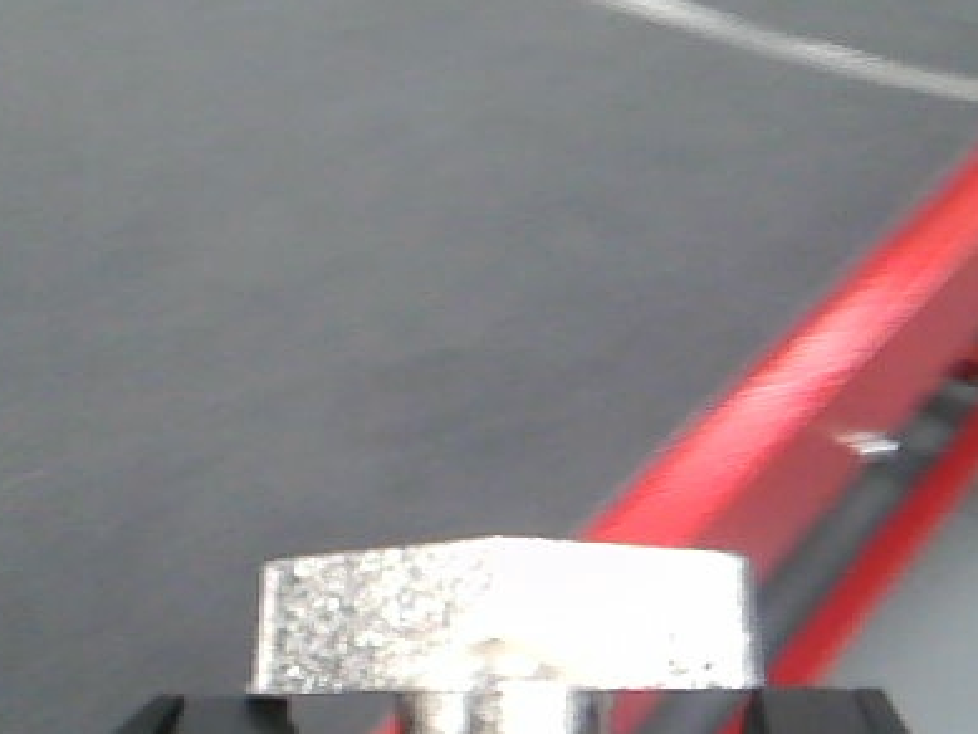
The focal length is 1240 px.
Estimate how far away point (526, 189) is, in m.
0.64
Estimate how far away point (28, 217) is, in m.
0.64
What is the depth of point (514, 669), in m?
0.11
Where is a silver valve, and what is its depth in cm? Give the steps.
Position in the image: (504, 622)
Endpoints: (254, 656), (752, 648)
Size in pixels = √((752 − 254)² + (656 − 648)²) = 498 px
Real size ≈ 4.6 cm
Distance = focal length × real size ÷ size in pixels = 1240 × 4.6 ÷ 498 = 11.5 cm
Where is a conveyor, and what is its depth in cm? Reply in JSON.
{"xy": [99, 272], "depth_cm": 59.6}
